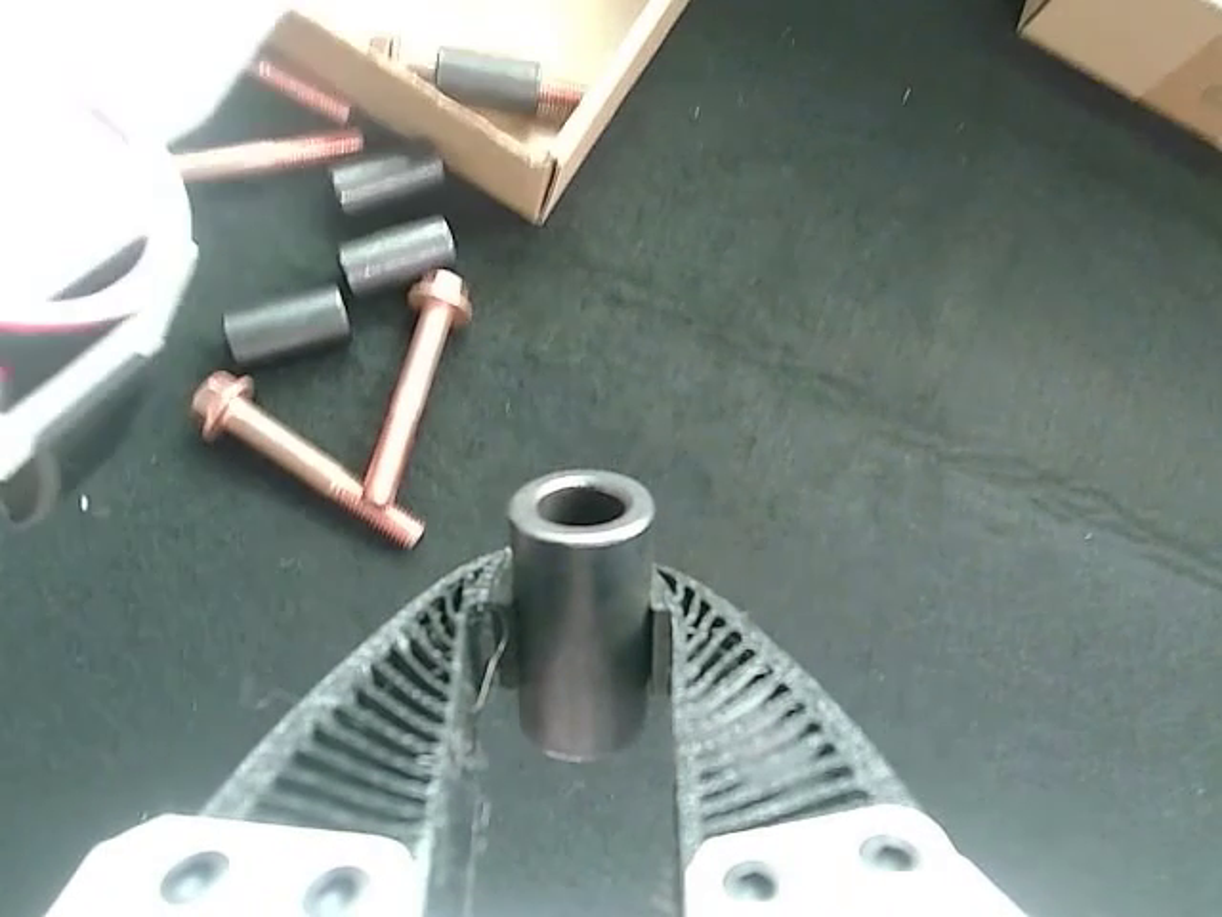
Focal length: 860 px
[request] The sleeve at pixel (583, 640) length, in mm? Return JSON.
[reply] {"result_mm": 43}
[request] Jaw opening for the sleeve at pixel (583, 640), in mm? Return JSON.
[reply] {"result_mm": 20}
